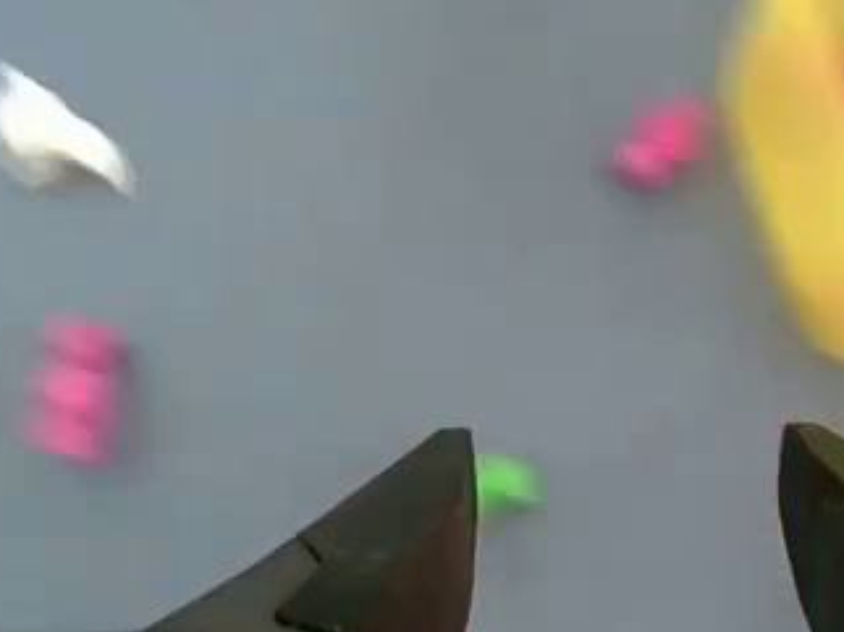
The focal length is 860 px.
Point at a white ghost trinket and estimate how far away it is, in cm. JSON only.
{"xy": [56, 145], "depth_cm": 22.4}
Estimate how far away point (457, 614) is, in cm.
9.3
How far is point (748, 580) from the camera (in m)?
0.243
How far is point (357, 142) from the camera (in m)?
0.250
